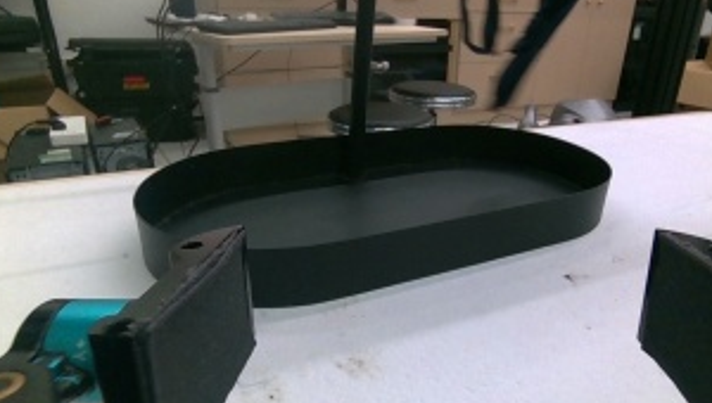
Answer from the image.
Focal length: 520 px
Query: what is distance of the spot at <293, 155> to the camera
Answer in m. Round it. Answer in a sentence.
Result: Seen from the camera, the spot at <293, 155> lies at a depth of 0.37 m.
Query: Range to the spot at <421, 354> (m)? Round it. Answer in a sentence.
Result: In this image, the depth of the spot at <421, 354> is roughly 0.20 m.
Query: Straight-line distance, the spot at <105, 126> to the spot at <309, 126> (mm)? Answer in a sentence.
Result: In the real scene, the spot at <105, 126> and the spot at <309, 126> are separated by 684 mm, point to point.
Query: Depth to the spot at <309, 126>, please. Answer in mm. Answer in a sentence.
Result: Relative to the camera, the spot at <309, 126> sits at a depth of 2001 mm.
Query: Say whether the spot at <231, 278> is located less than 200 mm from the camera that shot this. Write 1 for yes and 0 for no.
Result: 1
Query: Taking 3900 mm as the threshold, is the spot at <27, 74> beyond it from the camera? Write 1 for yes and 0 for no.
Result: 0
